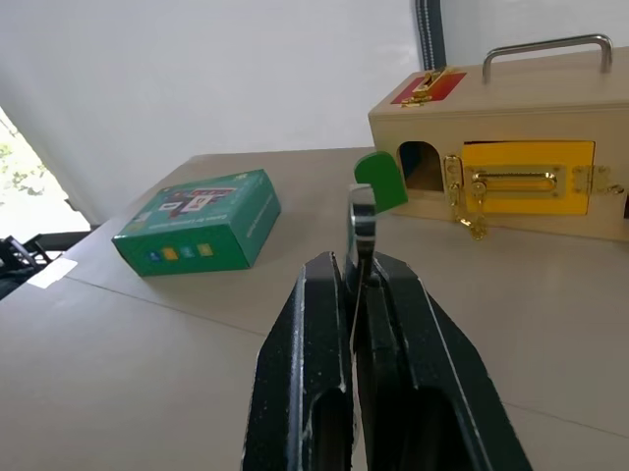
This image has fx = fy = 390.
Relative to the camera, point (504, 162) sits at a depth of 34.7cm.
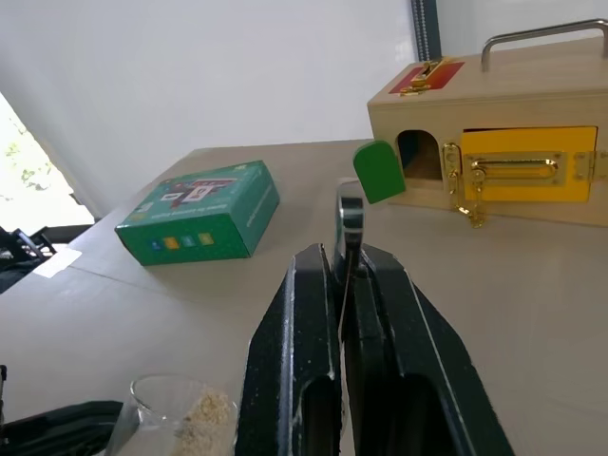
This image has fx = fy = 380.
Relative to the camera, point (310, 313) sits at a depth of 6.5cm.
